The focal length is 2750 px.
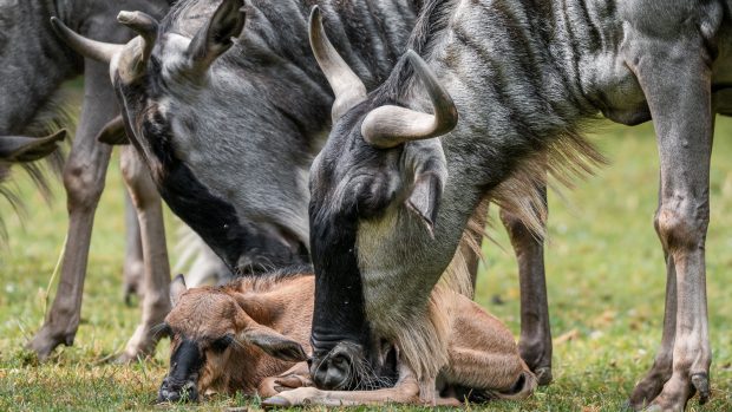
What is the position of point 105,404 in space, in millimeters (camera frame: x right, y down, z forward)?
(-1175, 895, 12406)

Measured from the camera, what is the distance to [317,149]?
1666cm

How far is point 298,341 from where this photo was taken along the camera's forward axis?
13.4 meters

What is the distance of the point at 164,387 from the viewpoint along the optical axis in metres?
12.4

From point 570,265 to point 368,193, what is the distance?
16372 millimetres

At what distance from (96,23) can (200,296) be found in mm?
5183

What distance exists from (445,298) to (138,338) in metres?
3.97

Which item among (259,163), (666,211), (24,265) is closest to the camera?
(666,211)

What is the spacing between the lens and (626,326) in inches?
858

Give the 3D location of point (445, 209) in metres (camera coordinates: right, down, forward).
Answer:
(0.38, 0.02, 13.06)

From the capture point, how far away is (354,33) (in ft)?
55.4

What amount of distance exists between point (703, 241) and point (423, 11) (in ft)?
7.73

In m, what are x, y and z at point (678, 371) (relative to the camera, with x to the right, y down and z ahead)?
(1.40, 0.74, 12.30)

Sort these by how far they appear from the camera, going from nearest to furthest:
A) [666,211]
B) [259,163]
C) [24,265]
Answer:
[666,211] → [259,163] → [24,265]

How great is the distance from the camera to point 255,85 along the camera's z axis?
1637cm

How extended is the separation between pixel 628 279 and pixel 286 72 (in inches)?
432

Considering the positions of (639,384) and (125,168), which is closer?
(639,384)

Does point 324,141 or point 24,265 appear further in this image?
point 24,265

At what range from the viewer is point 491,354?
13906 millimetres

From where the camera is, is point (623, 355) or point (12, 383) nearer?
point (12, 383)

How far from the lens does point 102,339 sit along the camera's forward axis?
18406 mm

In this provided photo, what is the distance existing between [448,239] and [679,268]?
1154 mm

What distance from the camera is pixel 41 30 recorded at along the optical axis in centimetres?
1777
